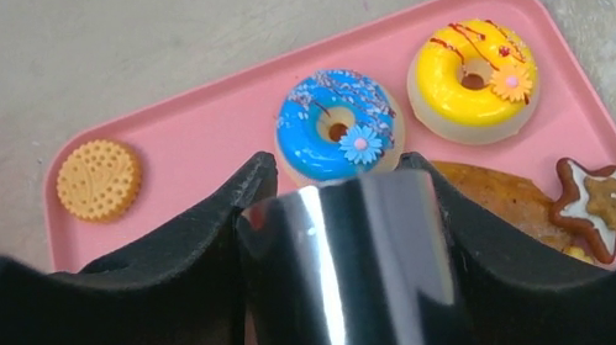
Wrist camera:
Question: In an image editor, if I drag the round yellow biscuit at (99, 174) horizontally until it overlaps the gripper, which direction, right or left, do I drag?
Answer: Right.

Question: Suppose the shiny metal cup is pushed on its left side, camera view. Does it slide toward the round yellow biscuit?
Answer: No.

Question: If the robot was trying to centre the yellow doughnut, did its aim overshoot to the left?
Answer: Yes.

Question: Once the image is turned upside down by a half-turn rotation, is the yellow doughnut on the right or left of the shiny metal cup?
Answer: Left.

Question: In a camera frame with z pointing forward, is the z-offset from the shiny metal cup to the round yellow biscuit positive or negative?
Answer: Positive.

